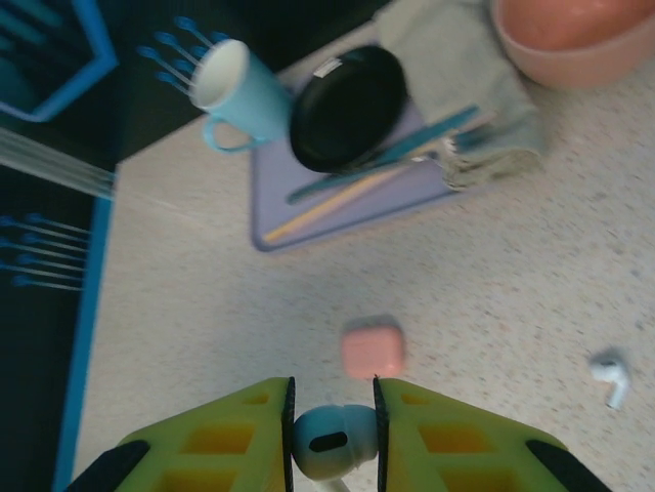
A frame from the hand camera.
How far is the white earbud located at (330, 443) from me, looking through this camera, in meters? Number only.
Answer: 0.083
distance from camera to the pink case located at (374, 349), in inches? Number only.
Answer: 13.6
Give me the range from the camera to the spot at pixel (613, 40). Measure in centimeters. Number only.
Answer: 24.8
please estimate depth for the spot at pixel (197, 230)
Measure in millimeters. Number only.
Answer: 563
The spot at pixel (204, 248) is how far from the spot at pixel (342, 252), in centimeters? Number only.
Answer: 22.4
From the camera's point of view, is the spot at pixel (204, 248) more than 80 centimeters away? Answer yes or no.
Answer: No.
